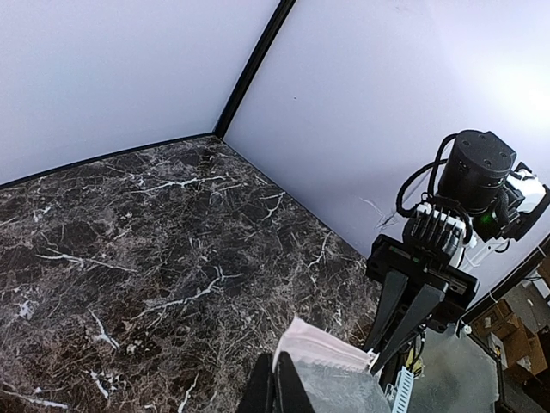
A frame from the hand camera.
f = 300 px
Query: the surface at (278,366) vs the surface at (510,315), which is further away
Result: Measured from the camera, the farther of the surface at (278,366) and the surface at (510,315) is the surface at (510,315).
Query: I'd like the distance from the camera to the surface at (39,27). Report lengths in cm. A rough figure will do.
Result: From the look of it, the surface at (39,27) is 30cm from the camera.
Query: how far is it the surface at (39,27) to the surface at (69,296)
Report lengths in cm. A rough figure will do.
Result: Measured in 3D, the distance from the surface at (39,27) to the surface at (69,296) is 41cm.
